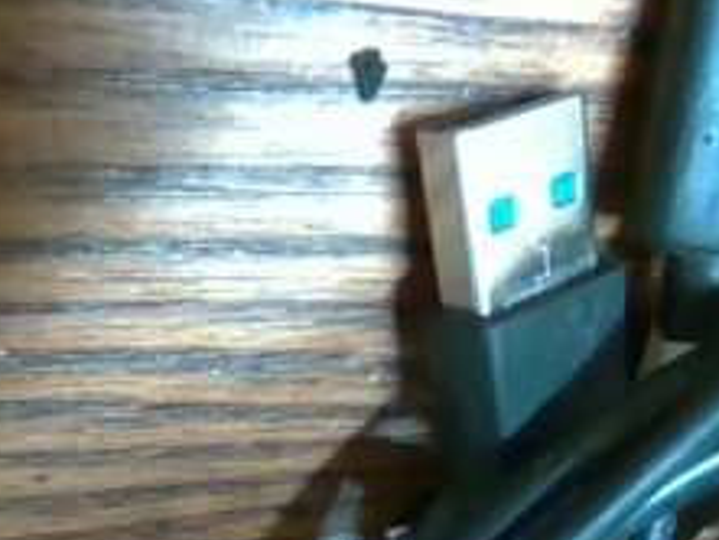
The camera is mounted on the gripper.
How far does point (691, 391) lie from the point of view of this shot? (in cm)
It's roughly 7.6 cm from the lens.

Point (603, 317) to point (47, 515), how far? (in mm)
approx 43 mm

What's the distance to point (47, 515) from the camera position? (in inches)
It's roughly 3.0 in from the lens.

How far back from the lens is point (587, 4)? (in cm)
Looks like 7.7 cm.

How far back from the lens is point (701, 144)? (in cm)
Looks like 7.7 cm.

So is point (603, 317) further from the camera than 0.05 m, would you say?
Yes

